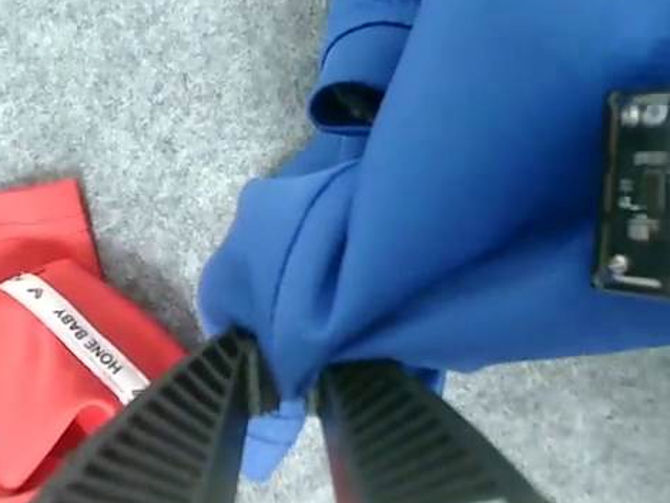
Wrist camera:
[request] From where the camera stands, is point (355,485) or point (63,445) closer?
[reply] Point (355,485).
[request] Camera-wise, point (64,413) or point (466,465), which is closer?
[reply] Point (466,465).
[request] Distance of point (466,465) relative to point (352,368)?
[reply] 0.033 meters.
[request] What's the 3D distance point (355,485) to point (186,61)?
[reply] 0.155 meters.
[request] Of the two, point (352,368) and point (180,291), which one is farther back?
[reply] Point (180,291).
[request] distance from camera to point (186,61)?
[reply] 0.203 meters.
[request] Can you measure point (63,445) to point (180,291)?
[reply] 0.058 meters.
